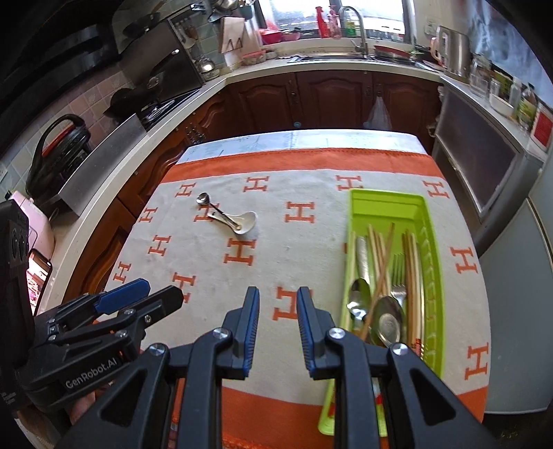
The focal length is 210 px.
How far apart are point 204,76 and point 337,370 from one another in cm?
129.2

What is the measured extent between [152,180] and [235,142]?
0.285m

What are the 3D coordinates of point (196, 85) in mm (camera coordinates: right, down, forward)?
(-397, -749, 781)

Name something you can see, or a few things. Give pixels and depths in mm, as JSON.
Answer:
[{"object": "green utensil tray", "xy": [374, 214], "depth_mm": 293}, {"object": "fork", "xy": [398, 273], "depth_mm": 238}]

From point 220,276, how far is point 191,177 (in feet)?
0.951

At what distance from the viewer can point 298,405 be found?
17.8 centimetres

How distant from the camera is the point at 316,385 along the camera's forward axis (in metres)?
0.188

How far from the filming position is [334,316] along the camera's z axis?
0.759 feet

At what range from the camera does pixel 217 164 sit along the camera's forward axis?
1.535ft

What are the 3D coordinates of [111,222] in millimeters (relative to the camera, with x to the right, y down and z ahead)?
(-430, -41, 423)

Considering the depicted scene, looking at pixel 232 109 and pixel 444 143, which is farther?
pixel 232 109

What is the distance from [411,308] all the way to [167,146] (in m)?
0.753

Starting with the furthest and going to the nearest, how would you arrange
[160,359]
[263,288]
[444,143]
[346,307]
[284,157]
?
1. [444,143]
2. [284,157]
3. [263,288]
4. [346,307]
5. [160,359]

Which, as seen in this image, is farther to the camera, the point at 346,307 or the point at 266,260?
the point at 266,260

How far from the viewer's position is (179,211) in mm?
399

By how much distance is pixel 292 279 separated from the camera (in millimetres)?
271

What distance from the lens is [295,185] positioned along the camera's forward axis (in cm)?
36.8

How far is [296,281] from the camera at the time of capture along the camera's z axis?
26.8cm
